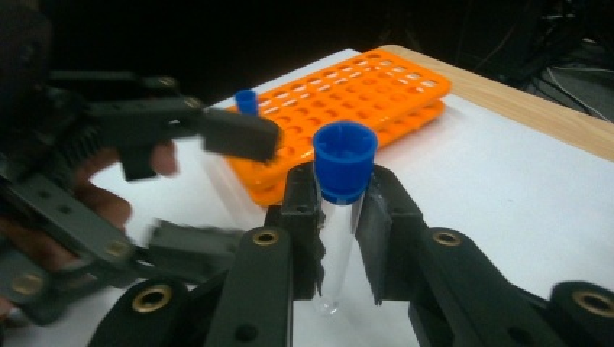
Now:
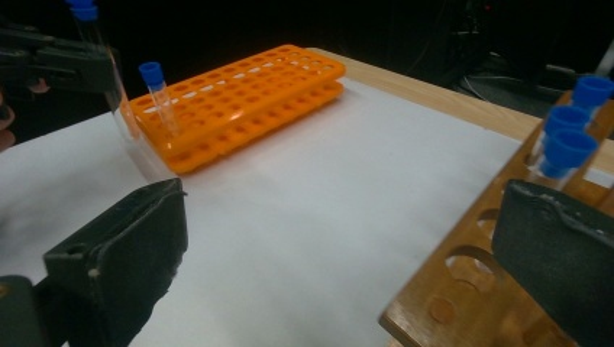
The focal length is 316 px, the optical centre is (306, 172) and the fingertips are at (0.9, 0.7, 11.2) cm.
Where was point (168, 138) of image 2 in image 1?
[256, 170]
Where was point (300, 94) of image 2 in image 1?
[400, 116]
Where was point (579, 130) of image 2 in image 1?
out of view
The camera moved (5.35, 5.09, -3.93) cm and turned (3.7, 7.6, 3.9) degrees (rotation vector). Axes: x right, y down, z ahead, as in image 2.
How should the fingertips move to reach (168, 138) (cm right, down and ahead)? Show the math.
Same point in image 1: (256, 170)
Lens distortion: small
With the camera's turn undone = (256, 170) rotated by (-3.7, -7.6, -3.9) degrees = (212, 196)
Shift in y = 196 − 138 = 58 px
Pixels from centre = 196 − 172 = 24 px
Depth = (focal length × move down − pixels from centre × move ahead) / shift = (316 × 5.09 − 24 × (-3.93)) / 58 = (1608.44 − (-94.32)) / 58 = 1702.76 / 58 = 29.4 cm
Right of the camera = (x − centre x) × depth / focal length = (168 − 306) × 29.4 / 316 = -12.8 cm
Down from the camera = (y − centre y) × depth / focal length = (138 − 172) × 29.4 / 316 = -3.2 cm
From the fingertips = (right, down, depth) − fingertips = (-12.8, -3.2, 29.4) − (0.9, 0.7, 11.2) = (-13.7, -3.9, 18.2) cm
Is that point where the fingertips would close? no
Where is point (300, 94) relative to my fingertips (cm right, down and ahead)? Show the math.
Same point in image 1: (400, 116)
Lens distortion: small
With the camera's turn undone = (400, 116) rotated by (-3.7, -7.6, -3.9) degrees = (352, 134)
Shift in x = 352 − 300 = 52 px
Pixels from centre = 352 − 306 = 46 px
Depth = (focal length × move right − pixels from centre × move ahead) / shift = (316 × 5.35 − 46 × (-3.93)) / 52 = (1690.6 − (-180.78)) / 52 = 1871.38 / 52 = 36.0 cm
Right of the camera = (x − centre x) × depth / focal length = (300 − 306) × 36.0 / 316 = -0.7 cm
Down from the camera = (y − centre y) × depth / focal length = (94 − 172) × 36.0 / 316 = -8.9 cm
From the fingertips = (right, down, depth) − fingertips = (-0.7, -8.9, 36.0) − (0.9, 0.7, 11.2) = (-1.6, -9.6, 24.8) cm
Is that point where the fingertips would close? no
